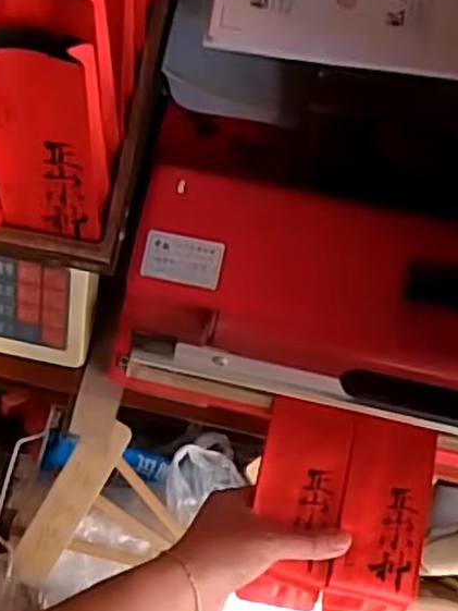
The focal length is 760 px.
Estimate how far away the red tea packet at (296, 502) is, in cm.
49.6
